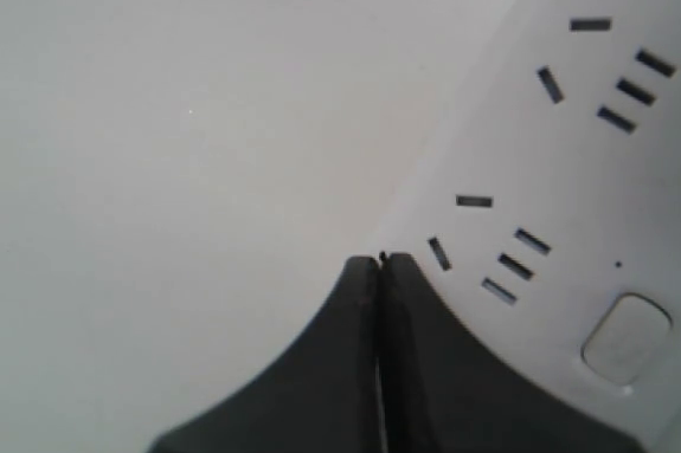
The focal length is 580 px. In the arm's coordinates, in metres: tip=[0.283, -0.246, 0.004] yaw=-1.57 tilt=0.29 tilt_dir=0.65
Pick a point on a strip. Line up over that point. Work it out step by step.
Strip: pixel (617, 120)
Spot straight below the gripper: (400, 287)
Gap right in the image ~ 0.040 m
Gap up in the image ~ 0.043 m
Image right, in the arm's axes = (cos(yaw), sin(yaw)) = (cos(-1.57), sin(-1.57)) = (0.001, -1.000)
Image up, in the arm's axes = (-sin(yaw), cos(yaw)) = (1.000, 0.001)
Move = gap right * image right + gap up * image up = 0.040 * (0.001, -1.000) + 0.043 * (1.000, 0.001) = (0.043, -0.040) m
New position = tip + move = (0.283, -0.246) + (0.043, -0.040) = (0.326, -0.286) m
Distance to move = sqrt(0.043**2 + (-0.040)**2) = 0.059 m
Lined up already (within 0.02 m)? 0.059 >= 0.02, so no
